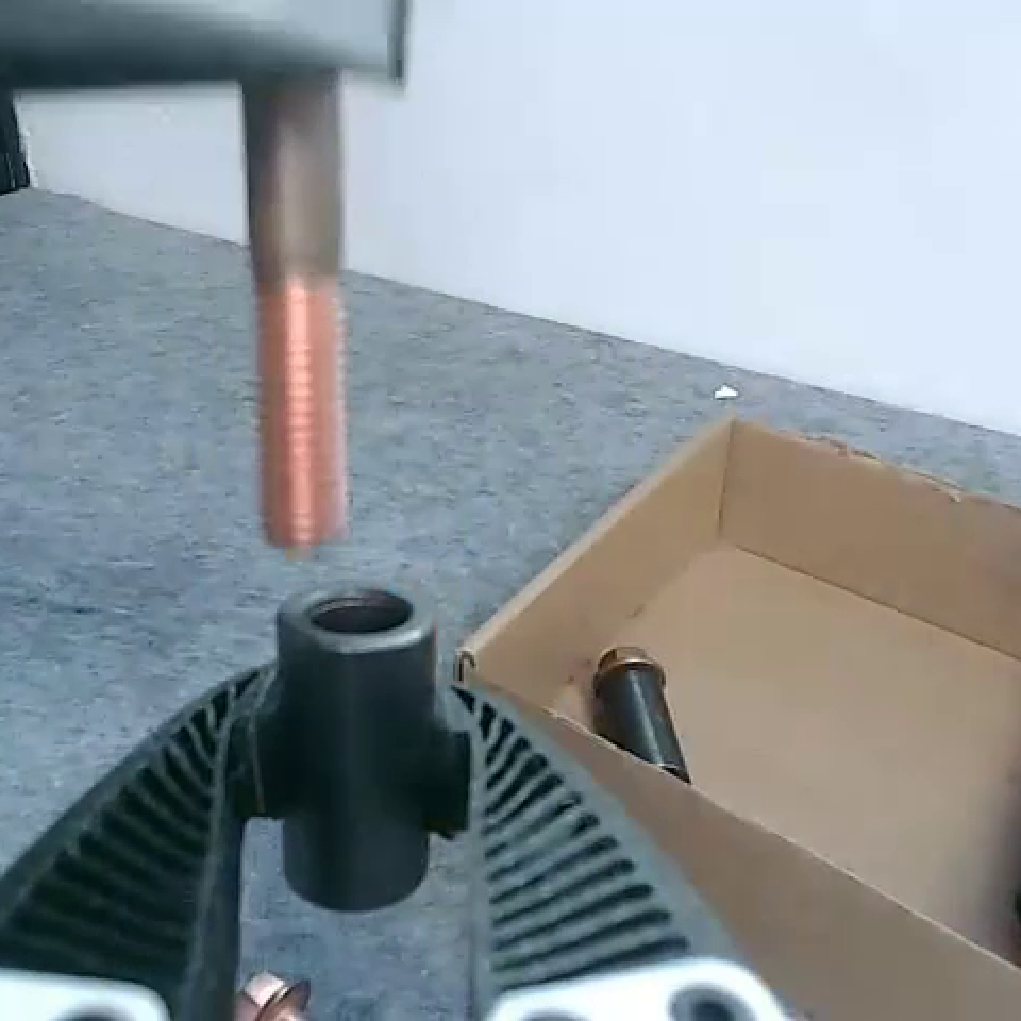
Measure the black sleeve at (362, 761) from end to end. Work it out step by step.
True size ≈ 3.8 cm
Opposite edges: (362, 588), (362, 911)
Apparent size = 911 − 588 = 323 px
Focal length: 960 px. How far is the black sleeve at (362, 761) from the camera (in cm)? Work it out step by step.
Depth = focal length × true size / apparent size = 960 × 3.8 / 323 = 11.3 cm
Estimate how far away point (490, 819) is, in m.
0.097
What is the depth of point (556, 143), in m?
0.472
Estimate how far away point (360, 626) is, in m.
0.117
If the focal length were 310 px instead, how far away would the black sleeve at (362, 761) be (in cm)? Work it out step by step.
Depth = focal length × true size / apparent size = 310 × 3.8 / 323 = 3.6 cm
